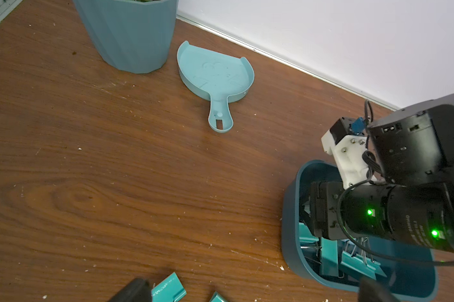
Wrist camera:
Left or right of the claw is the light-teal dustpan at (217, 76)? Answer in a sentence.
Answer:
With respect to the fingers, the light-teal dustpan at (217, 76) is located on the left.
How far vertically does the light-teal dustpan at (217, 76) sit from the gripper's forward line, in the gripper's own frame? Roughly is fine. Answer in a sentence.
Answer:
Looking through the wrist camera, the vertical separation between the gripper's forward line and the light-teal dustpan at (217, 76) is 0.03 metres up.
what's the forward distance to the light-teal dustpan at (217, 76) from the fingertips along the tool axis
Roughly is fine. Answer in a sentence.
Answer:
The remaining forward travel before the fingers are even with the light-teal dustpan at (217, 76) is 0.37 metres.
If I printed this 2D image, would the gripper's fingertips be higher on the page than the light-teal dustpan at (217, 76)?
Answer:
No.
